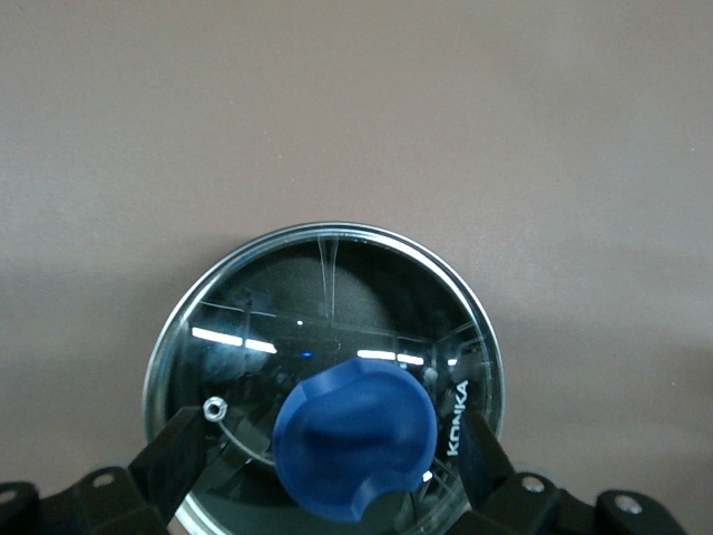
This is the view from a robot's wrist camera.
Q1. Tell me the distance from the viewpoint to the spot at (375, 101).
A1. 29.7cm.

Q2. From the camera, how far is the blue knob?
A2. 15.4cm.

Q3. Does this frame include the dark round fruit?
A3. No.

